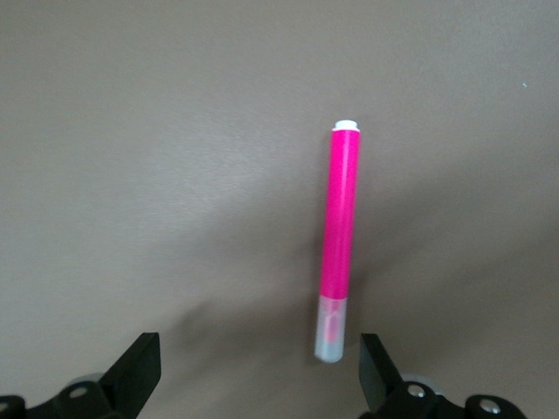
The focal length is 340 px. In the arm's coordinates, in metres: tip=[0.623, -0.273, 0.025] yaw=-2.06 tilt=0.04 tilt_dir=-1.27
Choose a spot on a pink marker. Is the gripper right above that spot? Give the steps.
Pink marker: at (340, 240)
Going straight down, the gripper lands at: (262, 320)
Offset right in the picture ≈ 0.042 m
Offset up in the picture ≈ 0.047 m
Picture right, in the arm's axes = (cos(yaw), sin(yaw)) = (cos(-2.06), sin(-2.06)) = (-0.470, -0.883)
Picture up, in the arm's axes = (-sin(yaw), cos(yaw)) = (0.883, -0.470)
Move = offset right × picture right + offset up × picture up = 0.042 × (-0.470, -0.883) + 0.047 × (0.883, -0.470) = (0.022, -0.059) m
New position = tip + move = (0.623, -0.273) + (0.022, -0.059) = (0.645, -0.332) m
Length of the move = √(0.022² + (-0.059)²) = 0.063 m
Lined up (within 0.02 m)? 0.063 ≥ 0.02, so no
